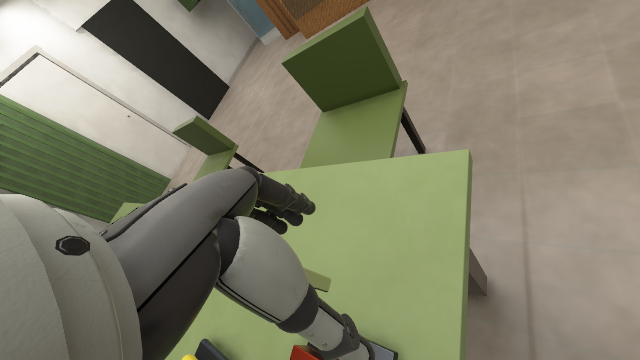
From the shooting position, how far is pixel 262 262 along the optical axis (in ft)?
0.24

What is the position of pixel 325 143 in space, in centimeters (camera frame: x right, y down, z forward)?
(2.7, -17.9, 114.8)

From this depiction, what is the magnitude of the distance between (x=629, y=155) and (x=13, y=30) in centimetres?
578.7

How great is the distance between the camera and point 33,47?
3086 millimetres

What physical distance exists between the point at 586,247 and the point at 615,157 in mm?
357

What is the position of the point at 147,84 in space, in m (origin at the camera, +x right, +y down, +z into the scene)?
(-3.007, -1.665, 4.077)

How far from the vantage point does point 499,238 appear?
91.5 centimetres

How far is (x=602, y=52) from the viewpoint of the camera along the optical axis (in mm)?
1028

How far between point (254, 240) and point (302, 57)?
110.5 cm

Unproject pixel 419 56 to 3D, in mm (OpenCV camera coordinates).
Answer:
(752, -934, 1768)

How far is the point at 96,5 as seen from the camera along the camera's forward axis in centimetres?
357.5

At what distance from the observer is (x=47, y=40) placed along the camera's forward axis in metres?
3.23

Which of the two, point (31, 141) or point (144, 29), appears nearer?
point (31, 141)

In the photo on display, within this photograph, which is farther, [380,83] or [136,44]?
[136,44]

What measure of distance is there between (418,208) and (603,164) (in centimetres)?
97.2

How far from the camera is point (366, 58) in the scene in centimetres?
94.0

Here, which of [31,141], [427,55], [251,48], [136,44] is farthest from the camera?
[251,48]

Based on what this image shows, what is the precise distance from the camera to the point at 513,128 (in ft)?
3.58

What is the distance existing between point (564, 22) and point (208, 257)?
75.38 inches

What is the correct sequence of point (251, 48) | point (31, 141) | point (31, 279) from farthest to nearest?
point (251, 48), point (31, 141), point (31, 279)

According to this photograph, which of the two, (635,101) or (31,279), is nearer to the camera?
(31,279)

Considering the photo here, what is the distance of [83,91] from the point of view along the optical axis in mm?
3432

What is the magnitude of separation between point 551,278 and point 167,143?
5.01 metres
